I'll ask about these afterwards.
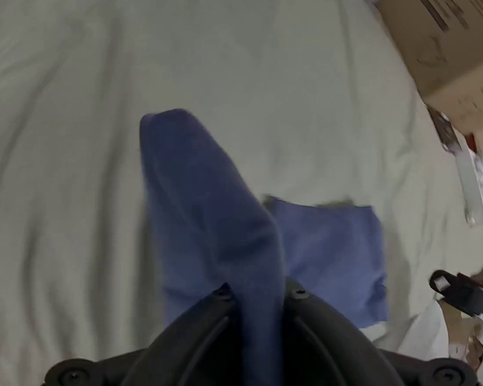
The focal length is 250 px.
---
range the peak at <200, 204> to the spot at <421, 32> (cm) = 101
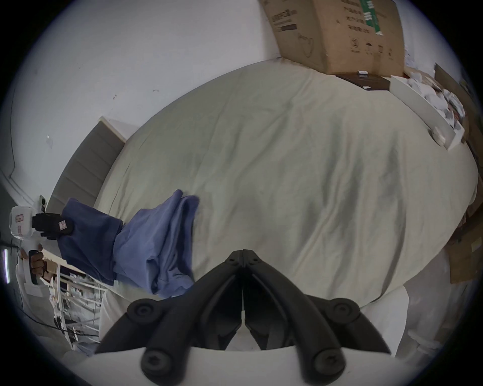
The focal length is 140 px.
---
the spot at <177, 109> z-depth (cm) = 65
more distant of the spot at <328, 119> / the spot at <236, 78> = spot at <236, 78>
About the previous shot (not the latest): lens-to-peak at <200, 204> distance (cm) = 12
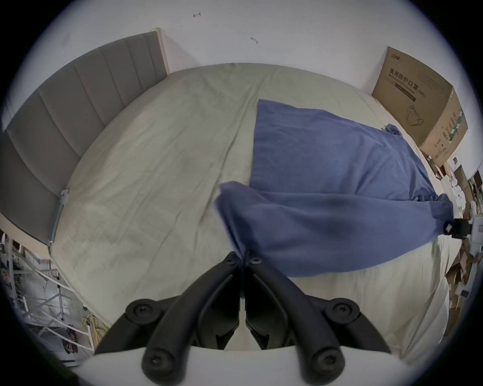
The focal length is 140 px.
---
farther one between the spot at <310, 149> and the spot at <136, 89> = spot at <136, 89>
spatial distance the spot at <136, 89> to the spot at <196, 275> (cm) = 80
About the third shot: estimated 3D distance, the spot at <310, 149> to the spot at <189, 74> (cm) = 74
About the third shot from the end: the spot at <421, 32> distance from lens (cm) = 61
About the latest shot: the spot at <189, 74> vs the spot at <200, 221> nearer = spot at <200, 221>
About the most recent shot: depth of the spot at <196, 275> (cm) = 13
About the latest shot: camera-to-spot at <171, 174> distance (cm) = 21
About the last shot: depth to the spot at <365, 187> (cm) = 18
